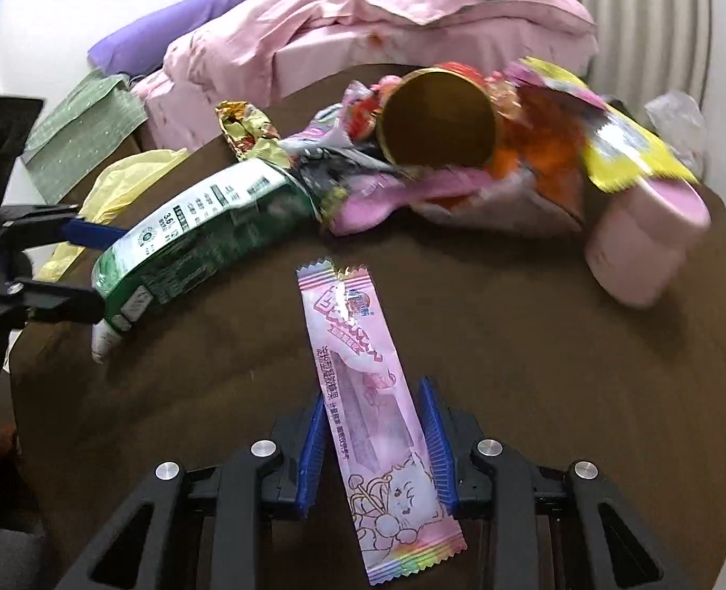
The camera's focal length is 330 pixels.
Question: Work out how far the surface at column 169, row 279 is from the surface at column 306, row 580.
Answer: 0.166 metres

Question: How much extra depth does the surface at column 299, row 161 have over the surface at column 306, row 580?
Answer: 0.109 metres

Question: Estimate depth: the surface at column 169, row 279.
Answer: 0.165 metres

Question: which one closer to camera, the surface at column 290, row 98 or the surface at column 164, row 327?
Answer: the surface at column 164, row 327

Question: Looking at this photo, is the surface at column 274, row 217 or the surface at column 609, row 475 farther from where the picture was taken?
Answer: the surface at column 274, row 217

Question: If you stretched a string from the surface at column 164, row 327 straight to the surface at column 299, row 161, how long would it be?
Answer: 0.131 metres

